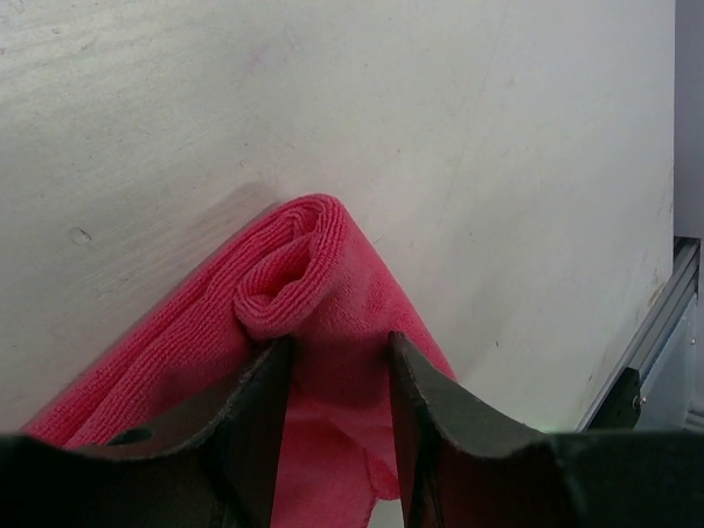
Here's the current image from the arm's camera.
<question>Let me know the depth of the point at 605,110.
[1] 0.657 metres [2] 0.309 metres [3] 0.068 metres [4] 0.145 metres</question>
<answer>[2]</answer>
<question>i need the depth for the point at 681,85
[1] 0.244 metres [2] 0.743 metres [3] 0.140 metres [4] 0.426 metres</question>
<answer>[4]</answer>
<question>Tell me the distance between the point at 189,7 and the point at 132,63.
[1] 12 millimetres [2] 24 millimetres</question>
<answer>[2]</answer>
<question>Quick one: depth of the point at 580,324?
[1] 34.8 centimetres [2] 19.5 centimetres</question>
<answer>[1]</answer>
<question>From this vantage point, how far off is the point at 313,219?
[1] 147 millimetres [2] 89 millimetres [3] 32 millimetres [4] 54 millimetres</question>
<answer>[1]</answer>
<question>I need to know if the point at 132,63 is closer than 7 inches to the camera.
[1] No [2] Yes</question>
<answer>[2]</answer>
